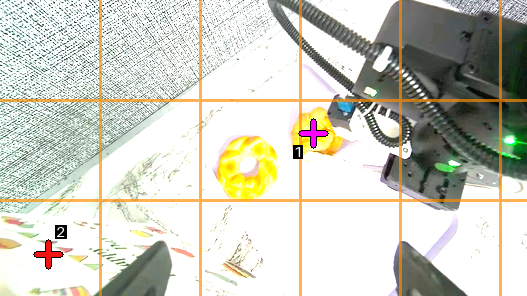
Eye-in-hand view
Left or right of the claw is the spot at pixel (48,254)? Left.
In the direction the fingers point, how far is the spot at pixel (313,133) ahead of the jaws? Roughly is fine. 27 centimeters.
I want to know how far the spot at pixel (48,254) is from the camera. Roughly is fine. 16 centimeters.
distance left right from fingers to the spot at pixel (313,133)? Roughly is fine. 6 centimeters to the right.
